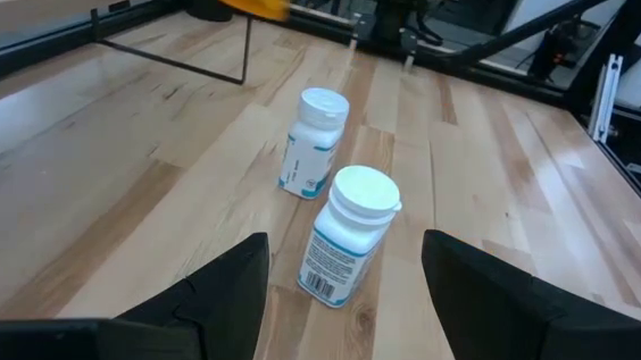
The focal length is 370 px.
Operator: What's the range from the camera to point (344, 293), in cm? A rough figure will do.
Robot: roughly 23 cm
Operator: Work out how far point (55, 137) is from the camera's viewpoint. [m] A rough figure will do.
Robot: roughly 0.31 m
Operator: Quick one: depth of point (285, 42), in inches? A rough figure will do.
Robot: roughly 25 in
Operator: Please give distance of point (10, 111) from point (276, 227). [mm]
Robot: roughly 266 mm
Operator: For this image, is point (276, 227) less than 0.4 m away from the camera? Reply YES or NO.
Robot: YES
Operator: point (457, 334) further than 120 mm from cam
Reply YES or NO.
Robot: NO
